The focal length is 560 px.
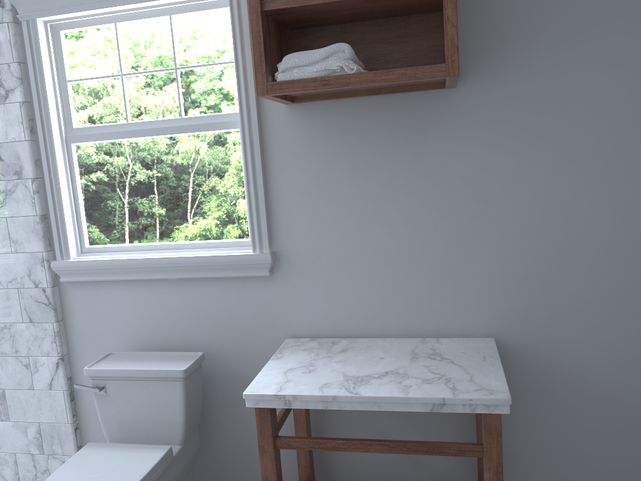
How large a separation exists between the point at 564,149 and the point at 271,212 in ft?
3.68

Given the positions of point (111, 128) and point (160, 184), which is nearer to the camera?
point (111, 128)

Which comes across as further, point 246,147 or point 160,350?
point 160,350

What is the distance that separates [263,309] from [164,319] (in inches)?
18.2

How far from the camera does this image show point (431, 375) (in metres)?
1.82

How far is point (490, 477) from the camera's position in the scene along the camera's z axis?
5.54ft

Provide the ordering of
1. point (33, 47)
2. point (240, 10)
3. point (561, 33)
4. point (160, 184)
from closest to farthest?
point (561, 33)
point (240, 10)
point (33, 47)
point (160, 184)

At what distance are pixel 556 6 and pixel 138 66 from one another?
46.1 ft

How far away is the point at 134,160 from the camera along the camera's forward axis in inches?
555

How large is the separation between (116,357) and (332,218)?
3.61ft

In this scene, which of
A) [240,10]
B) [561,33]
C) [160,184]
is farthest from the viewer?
[160,184]

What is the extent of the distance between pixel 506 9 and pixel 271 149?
3.26 ft

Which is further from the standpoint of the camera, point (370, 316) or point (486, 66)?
point (370, 316)

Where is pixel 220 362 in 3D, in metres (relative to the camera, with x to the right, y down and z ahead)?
(-0.43, 0.53, 2.41)

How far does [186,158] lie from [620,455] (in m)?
13.3

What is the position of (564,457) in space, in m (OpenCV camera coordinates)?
(0.95, 0.84, 2.16)

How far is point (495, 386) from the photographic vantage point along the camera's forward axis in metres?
1.70

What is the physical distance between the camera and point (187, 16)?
14542mm

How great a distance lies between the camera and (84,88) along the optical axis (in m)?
14.1

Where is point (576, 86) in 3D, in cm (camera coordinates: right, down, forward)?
(90, -54, 194)

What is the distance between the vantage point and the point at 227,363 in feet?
7.87

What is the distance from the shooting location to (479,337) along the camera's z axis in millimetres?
2155

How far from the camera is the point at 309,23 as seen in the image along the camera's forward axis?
2006 millimetres
